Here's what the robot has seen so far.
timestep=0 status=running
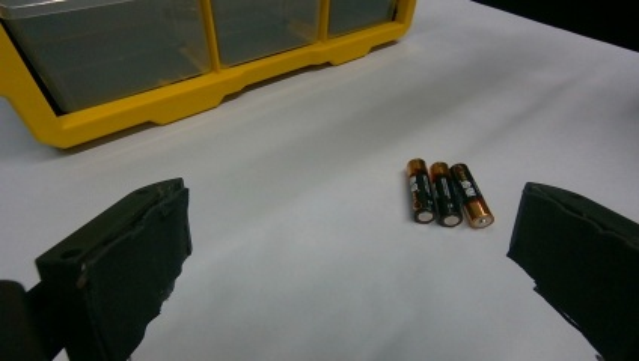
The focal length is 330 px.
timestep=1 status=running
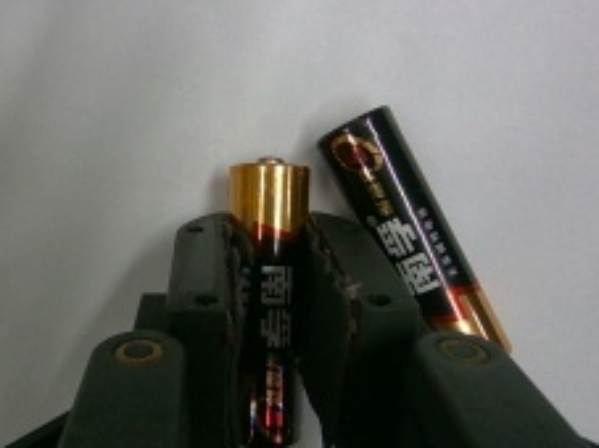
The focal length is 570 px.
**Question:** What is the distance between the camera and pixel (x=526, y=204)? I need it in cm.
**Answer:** 11.8cm

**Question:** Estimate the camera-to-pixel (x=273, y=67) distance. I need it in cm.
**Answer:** 11.1cm

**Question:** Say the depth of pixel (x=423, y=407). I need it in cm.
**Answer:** 6.6cm

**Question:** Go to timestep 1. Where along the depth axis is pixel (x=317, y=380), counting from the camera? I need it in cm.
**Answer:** 8.3cm

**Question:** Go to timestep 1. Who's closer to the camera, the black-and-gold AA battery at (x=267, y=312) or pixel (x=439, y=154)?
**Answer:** the black-and-gold AA battery at (x=267, y=312)

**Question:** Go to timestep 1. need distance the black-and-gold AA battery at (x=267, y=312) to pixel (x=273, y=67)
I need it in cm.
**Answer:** 4.9cm

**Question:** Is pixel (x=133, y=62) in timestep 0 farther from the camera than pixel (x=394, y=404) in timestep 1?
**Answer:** yes

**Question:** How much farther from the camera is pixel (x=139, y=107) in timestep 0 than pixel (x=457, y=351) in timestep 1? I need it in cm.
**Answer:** 17.1cm

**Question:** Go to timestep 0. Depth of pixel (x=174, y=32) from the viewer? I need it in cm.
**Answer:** 24.2cm

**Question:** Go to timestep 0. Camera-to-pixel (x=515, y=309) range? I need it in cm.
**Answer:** 17.4cm

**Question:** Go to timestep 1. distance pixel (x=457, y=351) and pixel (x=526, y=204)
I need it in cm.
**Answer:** 5.6cm

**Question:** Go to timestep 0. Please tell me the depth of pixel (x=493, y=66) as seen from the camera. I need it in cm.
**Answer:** 38.7cm

